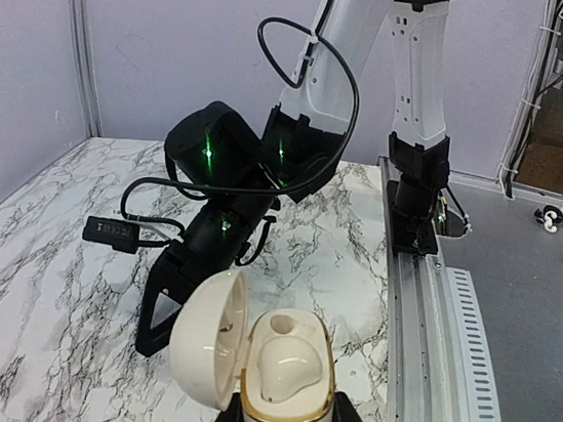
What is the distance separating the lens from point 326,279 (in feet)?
1.358

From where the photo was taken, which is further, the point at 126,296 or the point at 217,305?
the point at 126,296

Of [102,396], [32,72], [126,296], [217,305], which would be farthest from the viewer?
[32,72]

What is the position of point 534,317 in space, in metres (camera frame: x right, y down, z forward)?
(0.341, 0.138, 0.363)

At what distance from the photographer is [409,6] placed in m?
0.308

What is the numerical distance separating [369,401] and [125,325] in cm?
26.7

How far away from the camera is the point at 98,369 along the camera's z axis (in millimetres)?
291

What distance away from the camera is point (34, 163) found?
25.32 inches

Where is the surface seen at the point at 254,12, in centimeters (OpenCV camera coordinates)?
(-5.4, -39.7, 61.6)

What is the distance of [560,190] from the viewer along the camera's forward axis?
2.156 m

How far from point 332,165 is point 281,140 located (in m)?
0.055

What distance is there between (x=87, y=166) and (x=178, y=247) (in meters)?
0.508

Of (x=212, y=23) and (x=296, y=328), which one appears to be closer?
(x=296, y=328)

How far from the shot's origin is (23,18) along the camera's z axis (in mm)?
509

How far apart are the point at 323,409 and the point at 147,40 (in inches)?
32.22

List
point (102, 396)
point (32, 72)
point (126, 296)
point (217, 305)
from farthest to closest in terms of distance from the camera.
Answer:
1. point (32, 72)
2. point (126, 296)
3. point (102, 396)
4. point (217, 305)

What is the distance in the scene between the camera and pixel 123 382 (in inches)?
11.15

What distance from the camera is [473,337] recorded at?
34.3 centimetres

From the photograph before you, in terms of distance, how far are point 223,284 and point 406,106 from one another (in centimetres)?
39.4

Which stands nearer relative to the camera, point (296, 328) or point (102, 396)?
point (296, 328)

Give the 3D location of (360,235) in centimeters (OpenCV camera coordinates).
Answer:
(11.4, 3.4, 49.1)

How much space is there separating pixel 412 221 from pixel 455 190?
0.199 m

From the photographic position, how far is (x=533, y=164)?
2128mm
